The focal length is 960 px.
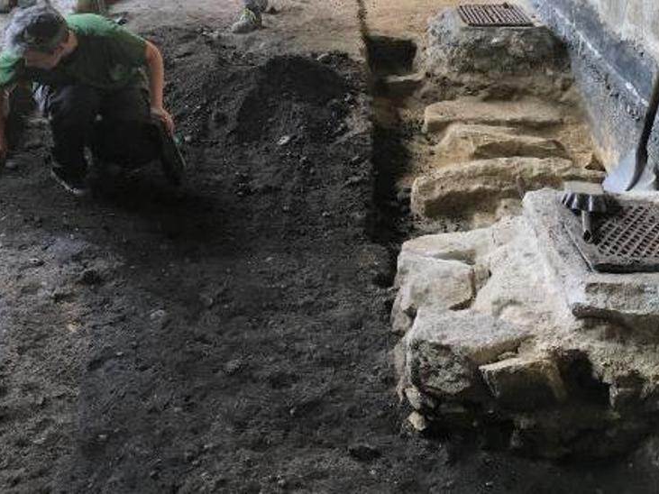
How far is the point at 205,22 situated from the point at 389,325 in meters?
3.70

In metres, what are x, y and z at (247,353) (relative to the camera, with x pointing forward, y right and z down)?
(3.06, -0.26, 0.34)

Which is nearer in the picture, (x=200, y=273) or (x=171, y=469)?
(x=171, y=469)

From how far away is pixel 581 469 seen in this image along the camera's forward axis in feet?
8.44

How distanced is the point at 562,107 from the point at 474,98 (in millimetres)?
479

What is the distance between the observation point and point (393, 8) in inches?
265

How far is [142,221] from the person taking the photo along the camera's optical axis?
394cm

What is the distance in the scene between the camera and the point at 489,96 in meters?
5.28

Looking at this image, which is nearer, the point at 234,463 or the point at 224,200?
the point at 234,463

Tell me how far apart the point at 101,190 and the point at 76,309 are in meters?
1.00

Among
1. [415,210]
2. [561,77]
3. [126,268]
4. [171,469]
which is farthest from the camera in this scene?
[561,77]

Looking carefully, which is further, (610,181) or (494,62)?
(494,62)

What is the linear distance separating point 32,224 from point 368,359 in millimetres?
1641

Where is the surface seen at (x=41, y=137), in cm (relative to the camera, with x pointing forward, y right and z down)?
(469, -140, -53)

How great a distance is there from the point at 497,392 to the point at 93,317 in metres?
1.42

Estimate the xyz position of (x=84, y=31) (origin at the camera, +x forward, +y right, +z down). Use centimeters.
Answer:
(401, -102, -90)

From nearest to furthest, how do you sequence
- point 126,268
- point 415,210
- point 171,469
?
point 171,469
point 126,268
point 415,210

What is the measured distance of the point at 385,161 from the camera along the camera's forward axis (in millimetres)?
4718

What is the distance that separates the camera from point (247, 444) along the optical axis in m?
2.64

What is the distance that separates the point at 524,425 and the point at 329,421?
552 mm

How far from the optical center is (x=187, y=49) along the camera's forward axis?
18.8 ft

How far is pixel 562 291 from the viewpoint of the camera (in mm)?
2739

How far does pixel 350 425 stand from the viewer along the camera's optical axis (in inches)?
108
